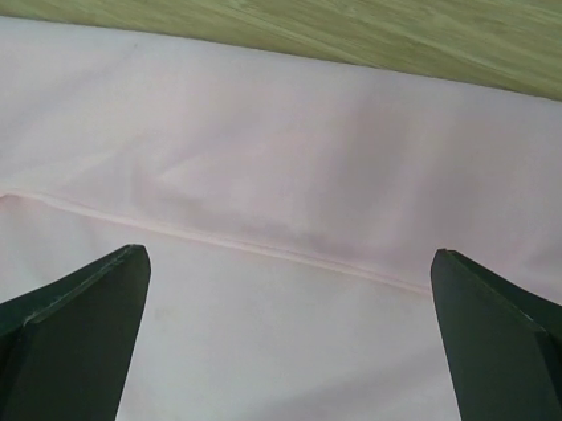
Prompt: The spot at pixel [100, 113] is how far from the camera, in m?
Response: 0.330 m

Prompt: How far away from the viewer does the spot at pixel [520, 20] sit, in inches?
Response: 9.7 in

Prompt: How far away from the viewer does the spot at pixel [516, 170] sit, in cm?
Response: 24.6 cm

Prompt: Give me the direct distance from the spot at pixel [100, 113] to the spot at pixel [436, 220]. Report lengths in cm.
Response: 21.6 cm

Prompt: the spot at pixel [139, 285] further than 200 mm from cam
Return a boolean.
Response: false

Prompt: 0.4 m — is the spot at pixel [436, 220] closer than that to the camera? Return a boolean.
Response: true

